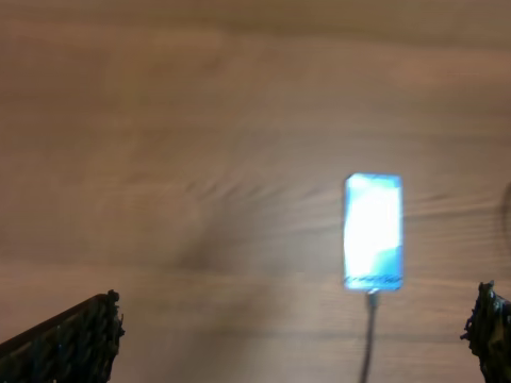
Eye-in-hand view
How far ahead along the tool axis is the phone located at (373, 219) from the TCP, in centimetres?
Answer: 34.3 cm ahead.
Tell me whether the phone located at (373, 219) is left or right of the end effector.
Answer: I'm going with right.
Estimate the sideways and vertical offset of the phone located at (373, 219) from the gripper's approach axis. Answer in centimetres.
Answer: Move 12.1 cm right and 17.3 cm down.
